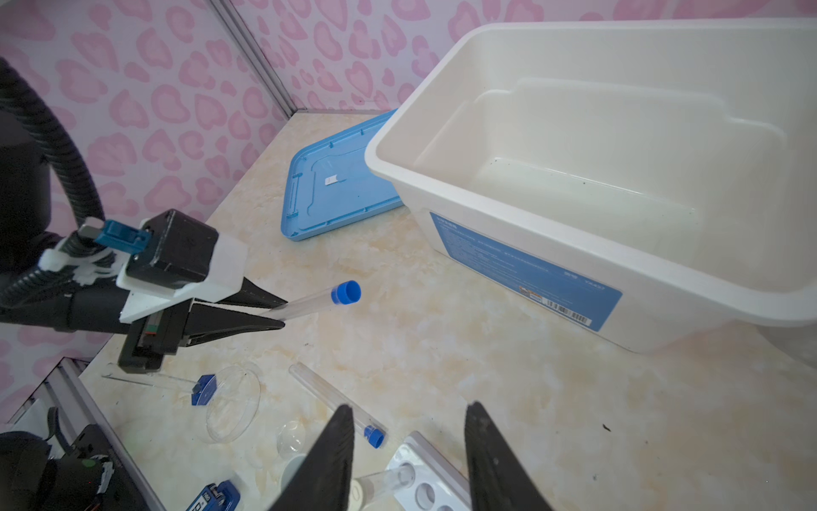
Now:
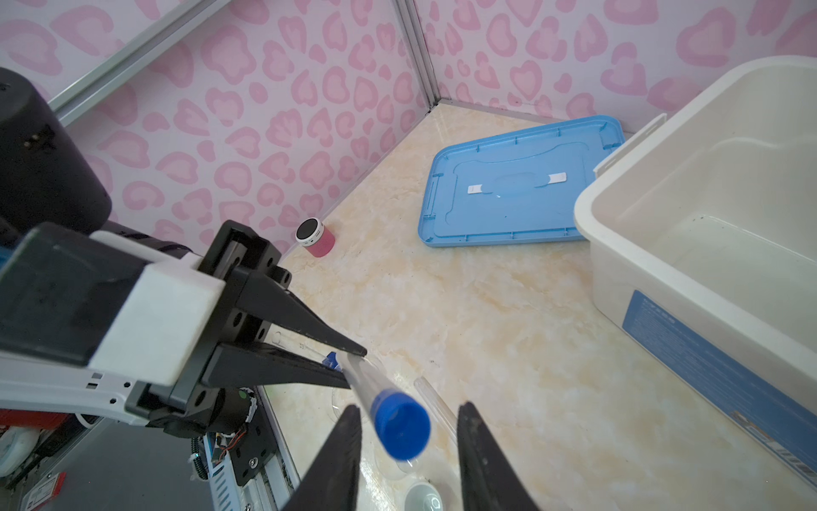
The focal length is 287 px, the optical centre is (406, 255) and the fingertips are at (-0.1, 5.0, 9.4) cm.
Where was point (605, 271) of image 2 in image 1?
[410, 205]
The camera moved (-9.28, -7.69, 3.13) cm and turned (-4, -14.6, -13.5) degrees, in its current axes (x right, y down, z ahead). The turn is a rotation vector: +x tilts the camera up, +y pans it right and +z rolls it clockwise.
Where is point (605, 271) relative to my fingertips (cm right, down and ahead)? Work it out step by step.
Same point in image 1: (410, 205)
Lens distortion: small
With the camera's turn undone = (410, 205) rotated by (4, 14.6, 13.5) degrees = (500, 193)
Disparity in x = 500 - 605 = -105 px
Pixels from centre = 500 - 406 = 94 px
Depth = (focal length · move right - pixels from centre · move ahead) / disparity = (287 · (-9.28) - 94 · 3.13) / (-105) = (-2663.36 - 294.22) / (-105) = -2957.58 / (-105) = 28.2 cm
Right of the camera ≈ 19.7 cm
Down from the camera ≈ 1.4 cm
From the fingertips = (right, down, depth) - fingertips = (19.7, 1.4, 28.2) - (-0.1, 5.0, 9.4) = (19.8, -3.6, 18.8) cm
Would the fingertips close on that exact spot? no
